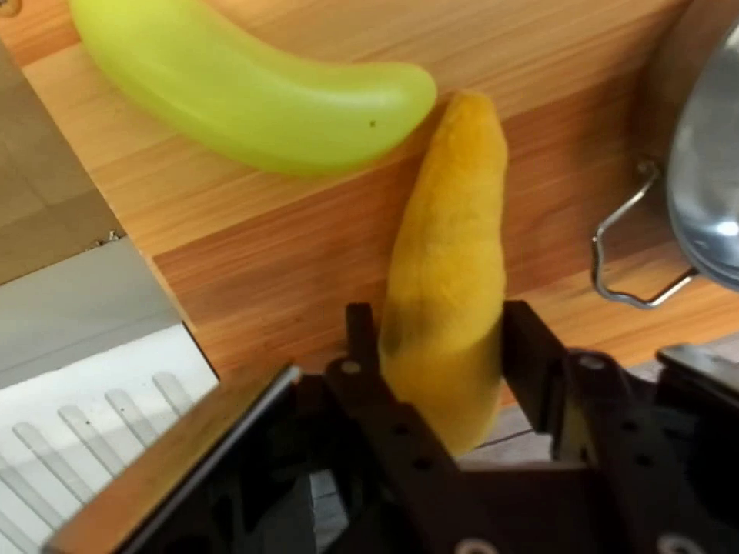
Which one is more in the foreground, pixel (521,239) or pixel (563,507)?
Pixel (563,507)
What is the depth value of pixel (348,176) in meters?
About 0.165 meters
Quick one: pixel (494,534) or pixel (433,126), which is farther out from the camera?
Pixel (433,126)
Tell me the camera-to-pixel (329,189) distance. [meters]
About 0.167 meters
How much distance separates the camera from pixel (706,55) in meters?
About 0.136 meters
